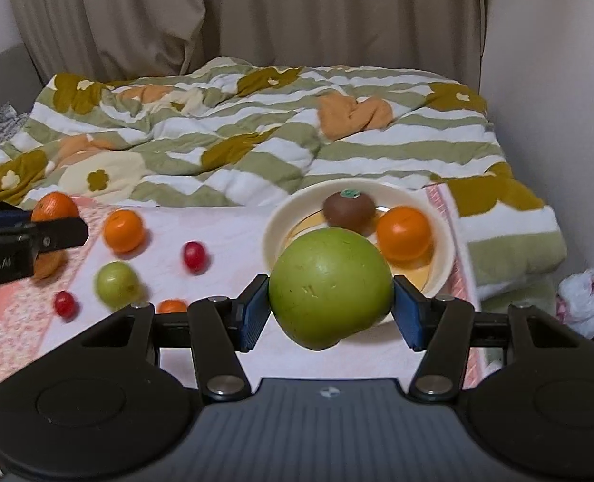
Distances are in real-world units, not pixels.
| point-to-point distance point (482,219)–point (244,82) | 95.7cm |
| 3D distance between point (461,326) and point (550,163) | 95.5cm |
| point (66,390) z-depth | 5.3cm |
| deeper object, point (213,228) vs point (482,219) | Point (482,219) |
